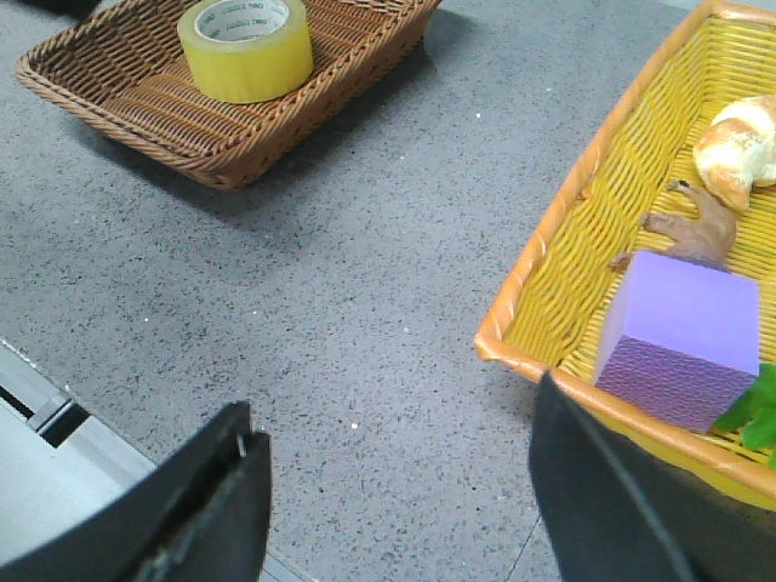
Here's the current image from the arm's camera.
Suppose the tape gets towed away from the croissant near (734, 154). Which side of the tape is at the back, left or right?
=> right
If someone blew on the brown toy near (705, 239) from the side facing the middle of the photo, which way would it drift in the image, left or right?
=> right
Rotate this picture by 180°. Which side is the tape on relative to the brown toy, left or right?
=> right
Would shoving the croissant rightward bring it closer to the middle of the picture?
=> no
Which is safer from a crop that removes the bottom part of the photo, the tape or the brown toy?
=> the tape
